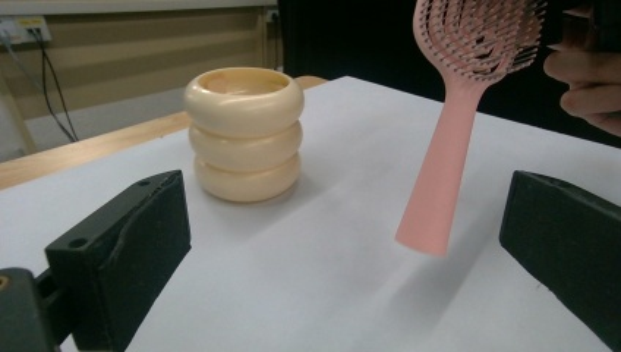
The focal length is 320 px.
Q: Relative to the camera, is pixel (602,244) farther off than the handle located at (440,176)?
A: no
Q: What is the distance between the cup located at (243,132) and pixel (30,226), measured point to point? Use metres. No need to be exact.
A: Roughly 0.19 metres in a straight line.
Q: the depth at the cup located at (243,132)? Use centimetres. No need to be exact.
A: The cup located at (243,132) sits about 25 centimetres away.
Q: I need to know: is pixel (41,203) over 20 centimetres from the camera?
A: yes
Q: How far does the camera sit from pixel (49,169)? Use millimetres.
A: Roughly 350 millimetres from the viewpoint.
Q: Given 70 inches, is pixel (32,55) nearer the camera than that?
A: yes
